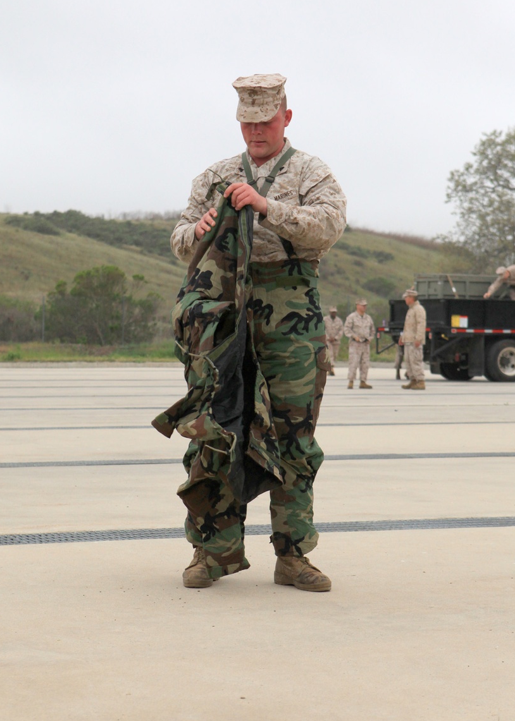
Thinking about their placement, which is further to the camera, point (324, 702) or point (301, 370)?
point (301, 370)

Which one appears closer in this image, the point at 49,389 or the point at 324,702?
the point at 324,702

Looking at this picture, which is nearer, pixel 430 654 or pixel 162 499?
pixel 430 654

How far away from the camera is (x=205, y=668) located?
3179mm

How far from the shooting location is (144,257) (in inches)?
3047

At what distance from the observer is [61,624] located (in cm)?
362

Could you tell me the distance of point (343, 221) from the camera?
431cm

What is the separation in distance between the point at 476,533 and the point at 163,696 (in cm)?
276

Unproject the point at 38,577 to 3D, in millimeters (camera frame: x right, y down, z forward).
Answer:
(-834, 826, 4319)

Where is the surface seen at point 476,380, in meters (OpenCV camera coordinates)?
(4.32, 0.40, 22.50)

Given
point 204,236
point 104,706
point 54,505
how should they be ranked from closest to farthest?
1. point 104,706
2. point 204,236
3. point 54,505

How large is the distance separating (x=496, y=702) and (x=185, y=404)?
64.5 inches

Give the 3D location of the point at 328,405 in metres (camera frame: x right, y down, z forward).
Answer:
(0.89, 0.57, 14.32)

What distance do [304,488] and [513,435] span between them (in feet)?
21.1

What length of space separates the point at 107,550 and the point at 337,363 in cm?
2452

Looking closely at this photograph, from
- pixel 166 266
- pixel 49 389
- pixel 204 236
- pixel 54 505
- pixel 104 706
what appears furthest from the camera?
pixel 166 266

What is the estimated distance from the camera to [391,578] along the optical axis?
439cm

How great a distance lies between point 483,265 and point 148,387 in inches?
1250

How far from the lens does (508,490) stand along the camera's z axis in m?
6.78

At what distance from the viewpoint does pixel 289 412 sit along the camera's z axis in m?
4.25

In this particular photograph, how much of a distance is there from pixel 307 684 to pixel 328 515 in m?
2.75

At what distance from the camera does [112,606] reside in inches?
152

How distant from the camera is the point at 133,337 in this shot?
37490mm
